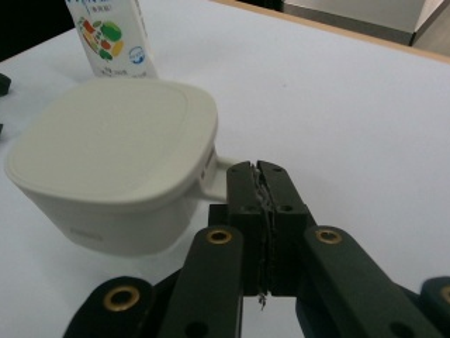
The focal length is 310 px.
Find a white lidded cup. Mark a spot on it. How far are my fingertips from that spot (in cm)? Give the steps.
Where the fingertips would meet: pixel (251, 186), depth ≈ 11.2 cm
White lidded cup: pixel (116, 162), depth ≈ 12.5 cm
Forward = object depth - fingertip depth = 12.5 - 11.2 = 1.3 cm
Right of the fingertips ≈ -5.4 cm
Down from the fingertips ≈ -0.9 cm
Total distance = sqrt(forward^2 + right^2 + down^2) = sqrt(1.3^2 + (-5.4)^2 + (-0.9)^2) = 5.6 cm
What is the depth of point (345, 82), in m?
0.325
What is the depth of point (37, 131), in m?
0.139
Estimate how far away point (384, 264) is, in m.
0.199
